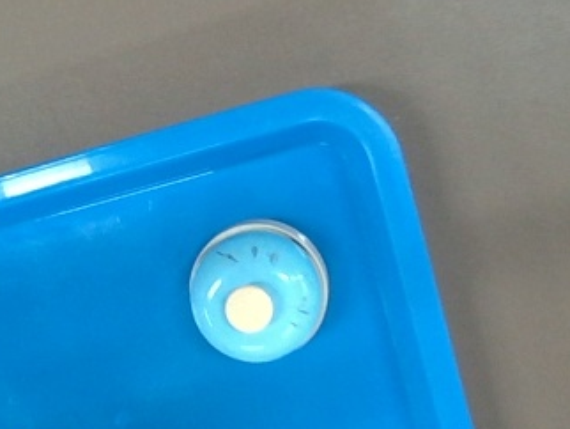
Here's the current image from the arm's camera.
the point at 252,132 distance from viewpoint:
29.0 cm.
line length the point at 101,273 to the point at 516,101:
21.3 cm.
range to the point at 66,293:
34.1 cm.
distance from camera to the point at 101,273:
33.8 cm.
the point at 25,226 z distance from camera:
33.8 cm.
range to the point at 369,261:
32.3 cm.
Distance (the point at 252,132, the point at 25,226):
13.0 cm.
